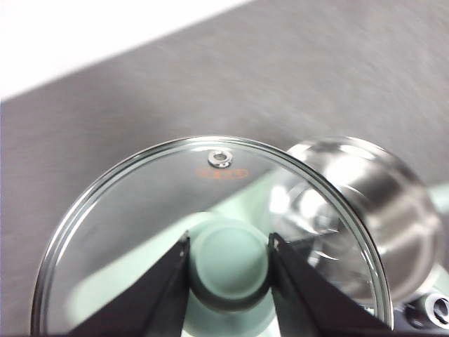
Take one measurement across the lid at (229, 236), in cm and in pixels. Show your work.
Real size ~ 15.2 cm
Opposite edges: (53, 236), (368, 236)
Size in the image = 368 - 53 = 315 px
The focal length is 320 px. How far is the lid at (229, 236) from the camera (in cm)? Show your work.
Distance = focal length * real size / size in the image = 320 * 15.2 / 315 = 15.4 cm
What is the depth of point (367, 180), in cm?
32.0
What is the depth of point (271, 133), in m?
0.480
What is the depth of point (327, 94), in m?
0.522
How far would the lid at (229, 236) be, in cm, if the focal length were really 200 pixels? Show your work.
Distance = focal length * real size / size in the image = 200 * 15.2 / 315 = 9.7 cm
